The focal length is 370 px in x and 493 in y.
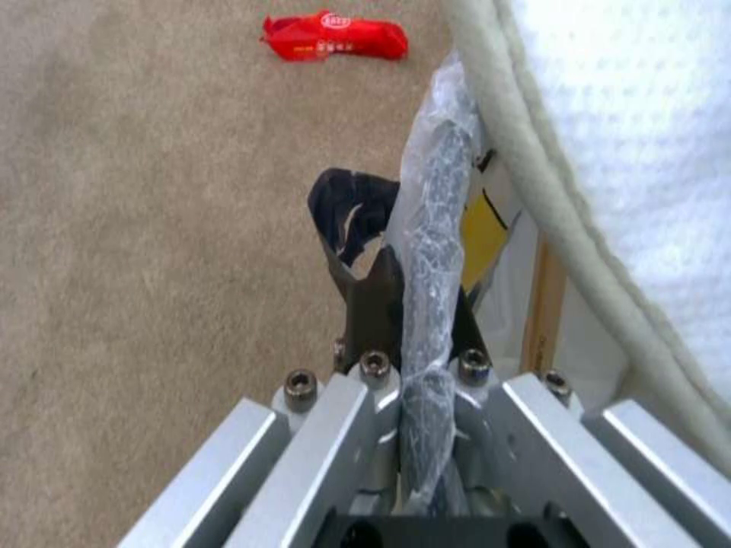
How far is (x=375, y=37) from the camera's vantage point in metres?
0.56

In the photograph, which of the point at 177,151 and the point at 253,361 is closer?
the point at 253,361

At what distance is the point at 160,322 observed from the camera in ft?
1.41

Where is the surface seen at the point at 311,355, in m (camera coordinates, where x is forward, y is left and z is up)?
(0.426, 0.063, -0.066)

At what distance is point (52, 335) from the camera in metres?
0.42

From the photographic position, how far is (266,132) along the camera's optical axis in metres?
0.52

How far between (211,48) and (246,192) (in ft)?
0.71

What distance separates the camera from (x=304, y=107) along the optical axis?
0.54 m

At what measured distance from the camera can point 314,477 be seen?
0.218 feet

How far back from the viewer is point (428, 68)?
0.58 m

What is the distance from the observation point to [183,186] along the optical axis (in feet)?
1.60

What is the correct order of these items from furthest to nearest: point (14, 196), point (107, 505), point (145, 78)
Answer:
1. point (145, 78)
2. point (14, 196)
3. point (107, 505)

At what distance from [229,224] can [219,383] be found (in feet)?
0.51

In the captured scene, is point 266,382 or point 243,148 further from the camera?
point 243,148

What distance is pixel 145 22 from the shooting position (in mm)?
581

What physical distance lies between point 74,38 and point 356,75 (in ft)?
1.43

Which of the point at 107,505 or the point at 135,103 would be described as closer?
the point at 107,505

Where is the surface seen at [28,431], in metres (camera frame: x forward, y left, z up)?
(0.382, 0.353, -0.120)

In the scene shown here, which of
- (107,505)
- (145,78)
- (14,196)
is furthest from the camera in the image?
(145,78)

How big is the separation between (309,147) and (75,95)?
0.34 metres

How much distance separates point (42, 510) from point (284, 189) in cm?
36.0

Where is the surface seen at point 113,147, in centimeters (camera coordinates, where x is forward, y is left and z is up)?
(50.2, 34.7, 13.5)

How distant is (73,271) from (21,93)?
0.25 metres
